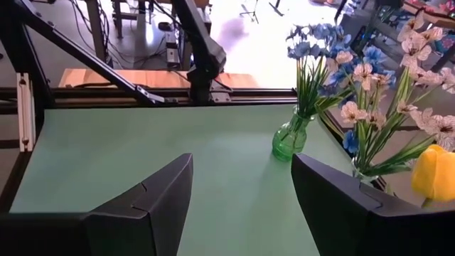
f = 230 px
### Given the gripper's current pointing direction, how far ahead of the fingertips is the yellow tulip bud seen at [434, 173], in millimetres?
66mm

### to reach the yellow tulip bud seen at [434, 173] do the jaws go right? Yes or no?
yes

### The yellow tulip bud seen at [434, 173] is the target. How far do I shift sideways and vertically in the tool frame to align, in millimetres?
right by 159mm and down by 46mm

